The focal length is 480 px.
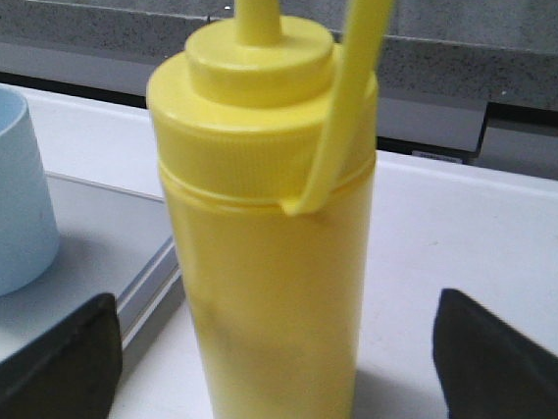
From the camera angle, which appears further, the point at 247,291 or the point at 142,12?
the point at 142,12

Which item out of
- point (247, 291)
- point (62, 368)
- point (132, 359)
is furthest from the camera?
point (132, 359)

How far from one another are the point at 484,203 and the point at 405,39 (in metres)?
0.128

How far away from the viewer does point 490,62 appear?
32.4cm

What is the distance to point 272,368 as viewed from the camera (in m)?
0.158

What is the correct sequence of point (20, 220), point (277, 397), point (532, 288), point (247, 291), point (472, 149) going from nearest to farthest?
point (247, 291) → point (277, 397) → point (20, 220) → point (532, 288) → point (472, 149)

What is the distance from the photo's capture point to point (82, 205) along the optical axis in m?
0.298

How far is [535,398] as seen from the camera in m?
0.077

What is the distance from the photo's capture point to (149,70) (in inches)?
18.04

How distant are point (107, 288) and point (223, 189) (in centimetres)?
15.2

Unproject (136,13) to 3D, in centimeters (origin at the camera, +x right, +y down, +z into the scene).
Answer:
(-12.4, -17.1, 41.9)

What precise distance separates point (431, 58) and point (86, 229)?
255 millimetres

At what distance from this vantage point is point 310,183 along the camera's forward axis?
0.107 meters

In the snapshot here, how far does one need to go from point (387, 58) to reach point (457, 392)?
0.291 metres

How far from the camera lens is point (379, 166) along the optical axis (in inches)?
15.20

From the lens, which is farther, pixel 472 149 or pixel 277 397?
pixel 472 149

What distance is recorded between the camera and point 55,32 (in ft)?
1.535

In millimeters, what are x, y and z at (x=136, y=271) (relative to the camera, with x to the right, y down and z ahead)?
(-73, 32, 251)

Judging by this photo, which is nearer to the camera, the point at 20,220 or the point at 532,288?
the point at 20,220

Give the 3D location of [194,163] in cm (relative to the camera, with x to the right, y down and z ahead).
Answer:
(-2.0, -1.1, 11.6)

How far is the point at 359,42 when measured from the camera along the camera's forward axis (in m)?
0.069

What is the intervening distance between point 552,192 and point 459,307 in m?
0.294

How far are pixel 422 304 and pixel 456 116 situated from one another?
17.0 cm
